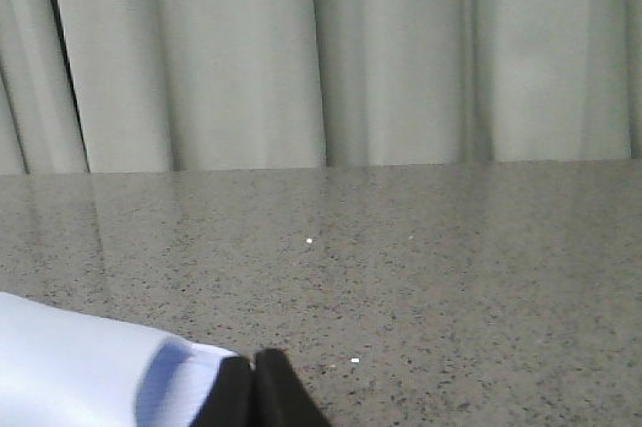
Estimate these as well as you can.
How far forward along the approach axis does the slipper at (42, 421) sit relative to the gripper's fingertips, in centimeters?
Around 7.0 cm to go.

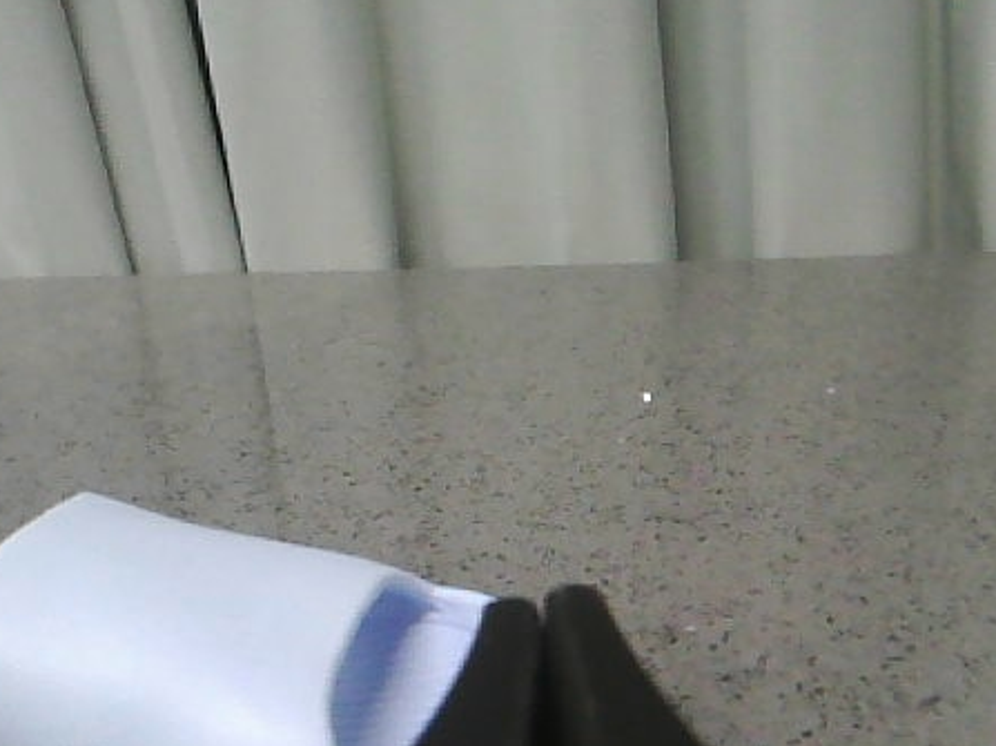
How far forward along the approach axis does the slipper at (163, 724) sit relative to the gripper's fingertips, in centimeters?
Around 7.0 cm to go.

